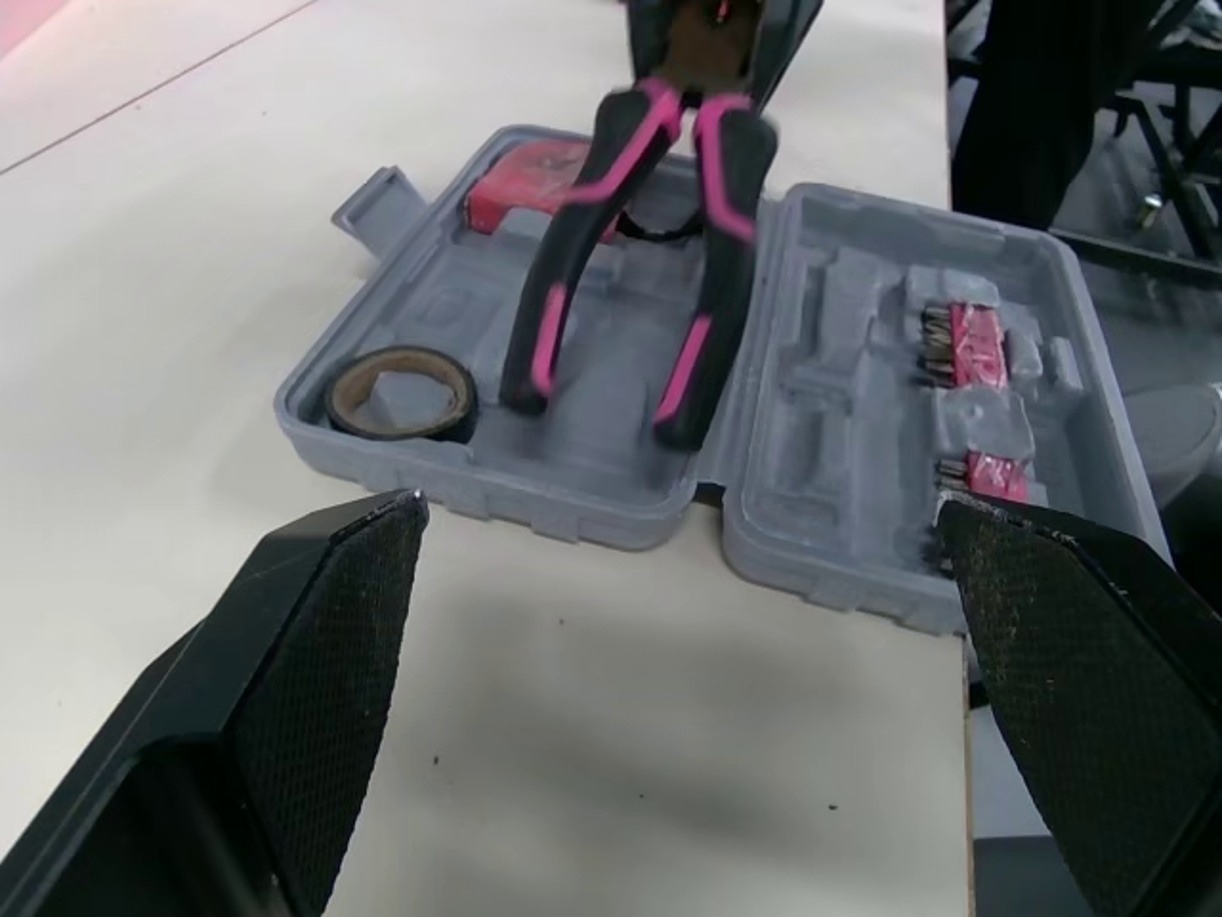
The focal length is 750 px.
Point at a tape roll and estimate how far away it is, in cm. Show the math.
Pixel: (350, 390)
Endpoints: (325, 391), (476, 395)
Apparent size = √((476 - 325)² + (395 - 391)²) = 151 px
True size ≈ 4.4 cm
Distance = focal length × true size / apparent size = 750 × 4.4 / 151 = 21.9 cm
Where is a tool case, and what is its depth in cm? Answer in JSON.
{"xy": [829, 438], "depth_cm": 23.4}
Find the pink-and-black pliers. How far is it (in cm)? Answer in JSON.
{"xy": [638, 123], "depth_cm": 20.2}
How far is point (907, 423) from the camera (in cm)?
24.6
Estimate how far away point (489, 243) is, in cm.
28.4
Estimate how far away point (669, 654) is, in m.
0.19
